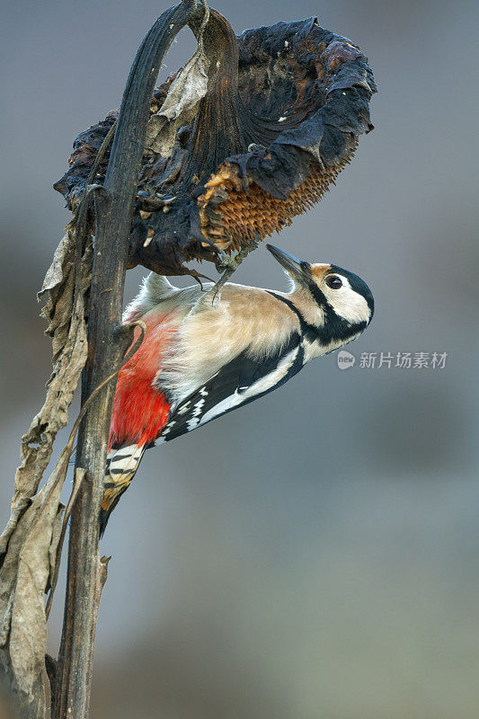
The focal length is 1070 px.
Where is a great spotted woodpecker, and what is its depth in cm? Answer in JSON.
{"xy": [221, 352], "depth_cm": 53.8}
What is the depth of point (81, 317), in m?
0.475
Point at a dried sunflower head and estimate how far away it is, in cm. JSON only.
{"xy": [238, 139], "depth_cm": 50.4}
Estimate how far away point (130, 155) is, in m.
0.477
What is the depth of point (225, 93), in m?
0.504
